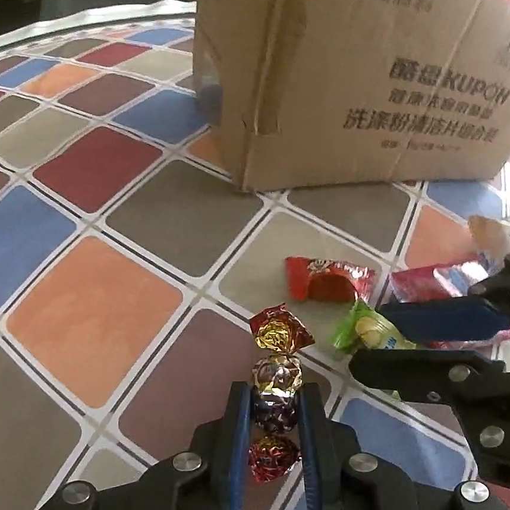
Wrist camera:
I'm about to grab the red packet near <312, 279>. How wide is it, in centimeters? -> 1.9 centimeters
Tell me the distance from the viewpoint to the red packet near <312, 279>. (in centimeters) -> 16.9 centimeters
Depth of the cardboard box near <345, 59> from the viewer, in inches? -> 5.4 inches
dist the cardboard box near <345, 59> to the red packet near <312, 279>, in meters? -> 0.106 meters
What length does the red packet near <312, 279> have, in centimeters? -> 4.2 centimeters
